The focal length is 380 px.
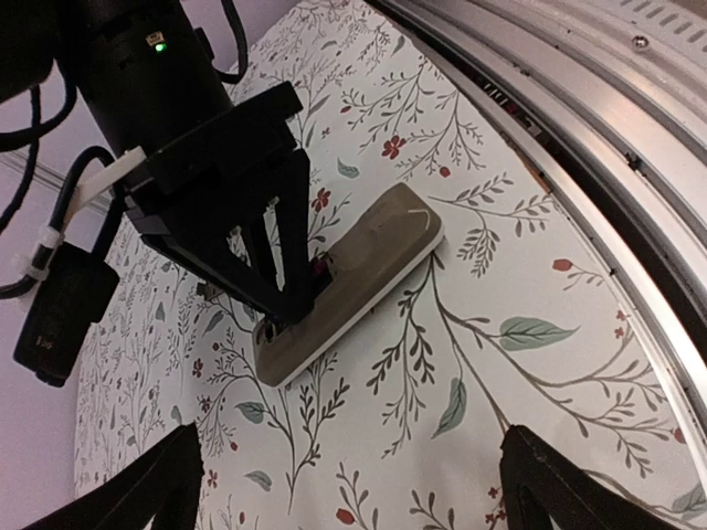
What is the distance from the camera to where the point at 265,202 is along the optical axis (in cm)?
14.6

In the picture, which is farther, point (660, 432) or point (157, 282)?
point (157, 282)

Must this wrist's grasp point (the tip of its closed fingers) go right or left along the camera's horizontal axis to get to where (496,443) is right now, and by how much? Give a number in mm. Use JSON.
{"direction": "right", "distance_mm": 59}

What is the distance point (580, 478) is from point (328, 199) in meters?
0.225

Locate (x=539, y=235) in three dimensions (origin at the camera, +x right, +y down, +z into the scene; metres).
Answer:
(0.085, -0.011, 0.155)

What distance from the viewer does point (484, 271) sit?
0.545ft

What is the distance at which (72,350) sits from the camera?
108 millimetres

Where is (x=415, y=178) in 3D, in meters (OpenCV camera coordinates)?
(0.038, -0.048, 0.215)

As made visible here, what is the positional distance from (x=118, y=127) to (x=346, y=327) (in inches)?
5.42

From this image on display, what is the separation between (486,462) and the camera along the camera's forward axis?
13.1cm

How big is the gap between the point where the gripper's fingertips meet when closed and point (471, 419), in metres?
0.072

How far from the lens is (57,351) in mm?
104

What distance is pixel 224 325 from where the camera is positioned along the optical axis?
0.920 feet

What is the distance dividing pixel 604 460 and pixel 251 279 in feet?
0.518

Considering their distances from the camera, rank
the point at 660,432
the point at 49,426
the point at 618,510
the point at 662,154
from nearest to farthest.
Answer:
1. the point at 618,510
2. the point at 660,432
3. the point at 662,154
4. the point at 49,426

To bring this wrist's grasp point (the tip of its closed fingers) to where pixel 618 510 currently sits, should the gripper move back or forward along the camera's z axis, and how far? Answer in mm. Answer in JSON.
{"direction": "back", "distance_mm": 46}

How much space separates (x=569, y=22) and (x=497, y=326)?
0.648 feet

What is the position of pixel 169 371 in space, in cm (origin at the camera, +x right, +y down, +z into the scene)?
(-16.8, 10.4, 31.3)

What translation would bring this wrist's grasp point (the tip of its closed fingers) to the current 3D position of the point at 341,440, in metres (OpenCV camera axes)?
(-0.005, 0.040, 0.083)

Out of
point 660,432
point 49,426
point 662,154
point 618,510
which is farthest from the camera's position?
point 49,426

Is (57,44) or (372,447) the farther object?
(372,447)

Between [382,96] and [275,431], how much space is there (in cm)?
24.5

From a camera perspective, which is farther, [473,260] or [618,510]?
[473,260]

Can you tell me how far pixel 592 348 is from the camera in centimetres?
12.3

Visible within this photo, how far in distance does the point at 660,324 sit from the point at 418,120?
185 millimetres

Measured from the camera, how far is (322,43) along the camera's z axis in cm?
38.4

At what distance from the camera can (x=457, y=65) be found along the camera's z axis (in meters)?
0.241
